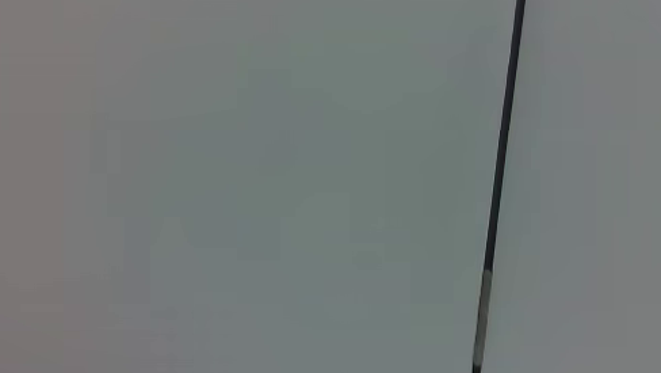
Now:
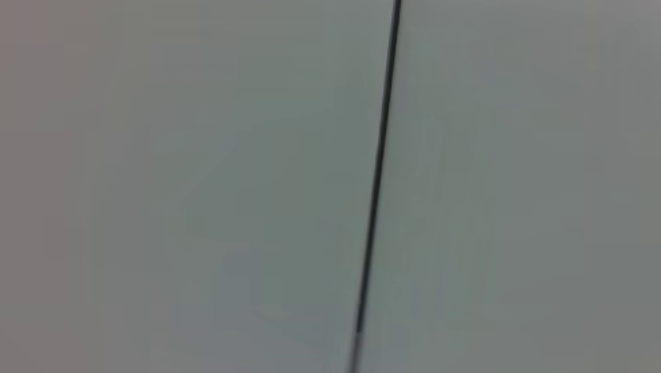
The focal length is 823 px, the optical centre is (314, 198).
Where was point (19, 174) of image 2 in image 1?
[137, 117]
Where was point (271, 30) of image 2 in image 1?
out of view
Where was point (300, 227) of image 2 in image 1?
[429, 160]
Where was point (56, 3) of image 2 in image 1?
out of view
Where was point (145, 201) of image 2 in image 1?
[263, 139]
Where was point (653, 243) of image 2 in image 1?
out of view
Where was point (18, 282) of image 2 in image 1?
[141, 227]
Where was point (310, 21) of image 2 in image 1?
out of view
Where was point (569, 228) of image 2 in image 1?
out of view
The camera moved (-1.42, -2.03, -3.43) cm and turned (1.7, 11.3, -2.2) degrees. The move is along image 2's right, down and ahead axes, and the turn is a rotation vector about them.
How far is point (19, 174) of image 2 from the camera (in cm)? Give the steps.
Same point in image 1: (137, 117)
Lens distortion: small
Without the rotation = (137, 117) rotated by (-1.7, -11.3, 2.2) degrees = (-39, 127)
Parallax in x = -39 - 19 = -58 px
Pixels from centre = -39 - 314 = -353 px
Depth = (focal length * move right - pixels from centre * move ahead) / parallax = (823 * (-1.42) - (-353) * (-3.43)) / (-58) = (-1168.66 - 1210.79) / (-58) = -2379.45 / (-58) = 41.0 cm
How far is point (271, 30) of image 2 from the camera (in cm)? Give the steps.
Same point in image 1: out of view, so can't triangulate
Depth ≈ 42.8 cm
